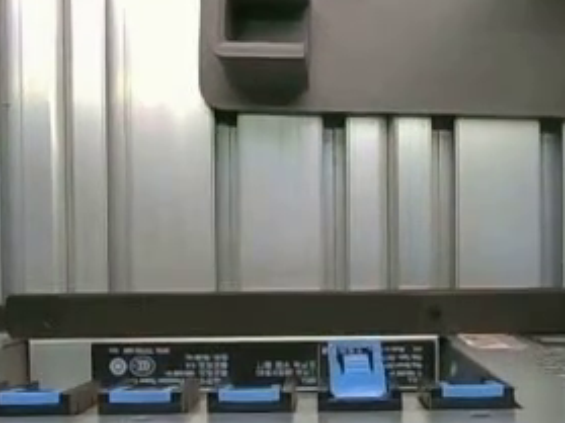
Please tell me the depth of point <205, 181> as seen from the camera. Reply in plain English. Seen from the camera, point <205, 181> lies at a depth of 29.5 centimetres.
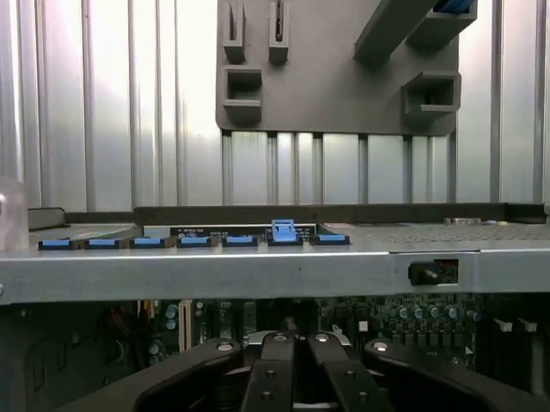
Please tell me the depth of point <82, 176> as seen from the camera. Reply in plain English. Seen from the camera, point <82, 176> lies at a depth of 29.1 centimetres.
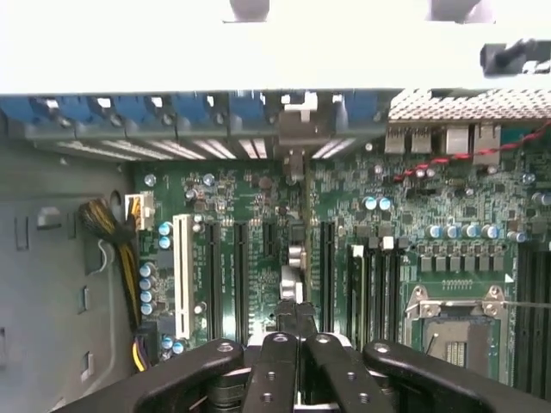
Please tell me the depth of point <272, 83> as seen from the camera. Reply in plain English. Seen from the camera, point <272, 83> lies at a depth of 9.1 centimetres.
